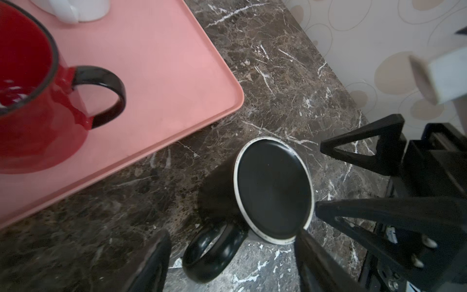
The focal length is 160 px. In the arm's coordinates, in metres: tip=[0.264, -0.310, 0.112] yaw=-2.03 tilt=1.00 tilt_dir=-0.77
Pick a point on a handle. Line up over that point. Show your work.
Handle: pixel (94, 75)
Going straight down, the gripper lands at: (219, 237)
Gap right in the picture ≈ -0.098 m
Gap up in the picture ≈ 0.097 m
Picture right, in the arm's axes = (cos(yaw), sin(yaw)) = (cos(-2.03), sin(-2.03)) = (-0.443, -0.896)
Picture up, in the arm's axes = (-sin(yaw), cos(yaw)) = (0.896, -0.443)
Move = gap right × picture right + gap up × picture up = -0.098 × (-0.443, -0.896) + 0.097 × (0.896, -0.443) = (0.130, 0.045) m
Target = tip + move = (0.264, -0.310) + (0.130, 0.045) = (0.394, -0.265) m
Length of the move = √(0.130² + 0.045²) = 0.138 m
Already lined up (within 0.02 m)? 0.138 ≥ 0.02, so no
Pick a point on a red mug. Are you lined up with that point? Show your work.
Red mug: pixel (44, 127)
Going straight down, the gripper lands at: (219, 237)
Gap right in the picture ≈ -0.117 m
Gap up in the picture ≈ 0.060 m
Picture right, in the arm's axes = (cos(yaw), sin(yaw)) = (cos(-2.03), sin(-2.03)) = (-0.443, -0.896)
Picture up, in the arm's axes = (-sin(yaw), cos(yaw)) = (0.896, -0.443)
Move = gap right × picture right + gap up × picture up = -0.117 × (-0.443, -0.896) + 0.060 × (0.896, -0.443) = (0.106, 0.078) m
Target = tip + move = (0.264, -0.310) + (0.106, 0.078) = (0.370, -0.232) m
Length of the move = √(0.106² + 0.078²) = 0.132 m
Lined up (within 0.02 m)? 0.132 ≥ 0.02, so no
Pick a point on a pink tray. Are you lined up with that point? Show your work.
Pink tray: pixel (149, 41)
Going straight down, the gripper lands at: (219, 237)
Gap right in the picture ≈ -0.089 m
Gap up in the picture ≈ 0.237 m
Picture right, in the arm's axes = (cos(yaw), sin(yaw)) = (cos(-2.03), sin(-2.03)) = (-0.443, -0.896)
Picture up, in the arm's axes = (-sin(yaw), cos(yaw)) = (0.896, -0.443)
Move = gap right × picture right + gap up × picture up = -0.089 × (-0.443, -0.896) + 0.237 × (0.896, -0.443) = (0.252, -0.025) m
Target = tip + move = (0.264, -0.310) + (0.252, -0.025) = (0.516, -0.335) m
Length of the move = √(0.252² + (-0.025)²) = 0.253 m
Lined up (within 0.02 m)? 0.253 ≥ 0.02, so no
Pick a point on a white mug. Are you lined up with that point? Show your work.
White mug: pixel (73, 11)
Going straight down, the gripper lands at: (219, 237)
Gap right in the picture ≈ -0.160 m
Gap up in the picture ≈ 0.206 m
Picture right, in the arm's axes = (cos(yaw), sin(yaw)) = (cos(-2.03), sin(-2.03)) = (-0.443, -0.896)
Picture up, in the arm's axes = (-sin(yaw), cos(yaw)) = (0.896, -0.443)
Move = gap right × picture right + gap up × picture up = -0.160 × (-0.443, -0.896) + 0.206 × (0.896, -0.443) = (0.255, 0.052) m
Target = tip + move = (0.264, -0.310) + (0.255, 0.052) = (0.519, -0.258) m
Length of the move = √(0.255² + 0.052²) = 0.260 m
Lined up (within 0.02 m)? 0.260 ≥ 0.02, so no
